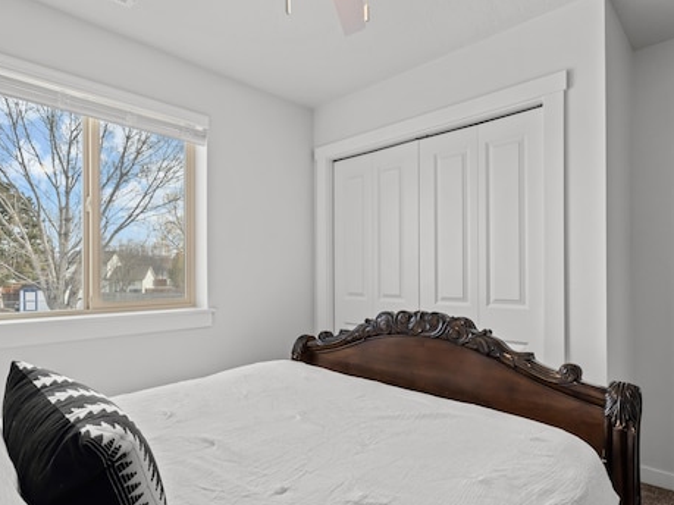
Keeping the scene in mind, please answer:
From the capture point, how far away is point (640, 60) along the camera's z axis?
2798mm

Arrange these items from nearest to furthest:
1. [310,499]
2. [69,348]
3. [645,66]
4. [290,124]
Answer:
[310,499], [69,348], [645,66], [290,124]

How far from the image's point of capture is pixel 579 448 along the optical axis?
1266 millimetres

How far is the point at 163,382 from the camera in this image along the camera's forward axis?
267cm

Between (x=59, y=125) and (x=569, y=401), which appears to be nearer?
(x=569, y=401)

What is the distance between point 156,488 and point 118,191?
2.35 meters

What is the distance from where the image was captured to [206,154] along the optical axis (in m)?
2.96

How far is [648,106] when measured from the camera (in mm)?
2742

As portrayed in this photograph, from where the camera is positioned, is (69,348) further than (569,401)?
Yes

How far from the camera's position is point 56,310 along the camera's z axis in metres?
2.41

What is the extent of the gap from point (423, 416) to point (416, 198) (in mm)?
1779

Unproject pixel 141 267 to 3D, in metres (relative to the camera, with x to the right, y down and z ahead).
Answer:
(-1.20, 0.10, 2.79)

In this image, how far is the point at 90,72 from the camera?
8.05 feet

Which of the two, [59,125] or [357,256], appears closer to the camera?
[59,125]

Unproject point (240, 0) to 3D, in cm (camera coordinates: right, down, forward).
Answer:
(-47, -121, 228)

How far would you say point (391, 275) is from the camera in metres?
3.18

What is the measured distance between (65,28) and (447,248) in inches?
94.4

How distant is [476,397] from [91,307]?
2.08 meters

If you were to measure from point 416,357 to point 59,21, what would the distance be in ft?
7.92

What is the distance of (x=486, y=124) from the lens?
2.69 meters

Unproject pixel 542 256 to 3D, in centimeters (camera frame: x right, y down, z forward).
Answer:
(107, 2, 241)

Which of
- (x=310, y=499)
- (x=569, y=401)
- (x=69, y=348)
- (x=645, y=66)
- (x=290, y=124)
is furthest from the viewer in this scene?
(x=290, y=124)

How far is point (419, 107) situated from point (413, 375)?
1765 mm
